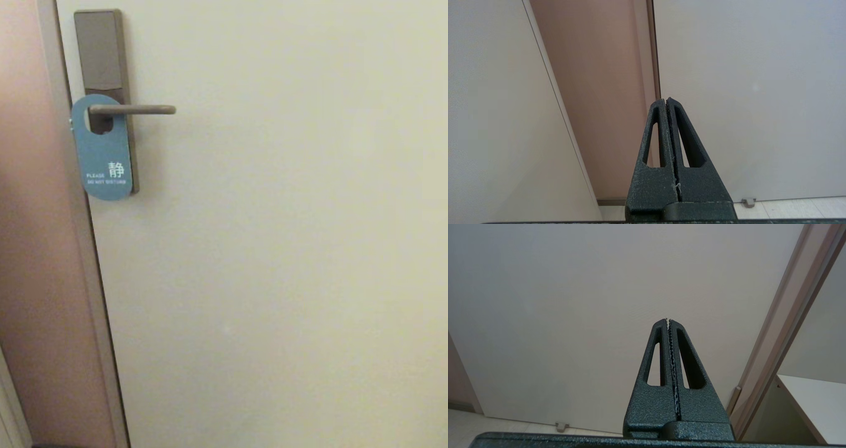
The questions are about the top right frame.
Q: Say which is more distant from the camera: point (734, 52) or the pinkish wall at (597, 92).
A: the pinkish wall at (597, 92)
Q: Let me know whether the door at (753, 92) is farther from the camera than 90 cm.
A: no
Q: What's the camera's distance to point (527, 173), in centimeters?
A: 39.6 cm
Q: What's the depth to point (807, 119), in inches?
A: 24.3 in
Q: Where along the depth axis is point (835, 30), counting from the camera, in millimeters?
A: 496 mm
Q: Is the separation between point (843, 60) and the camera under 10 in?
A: no
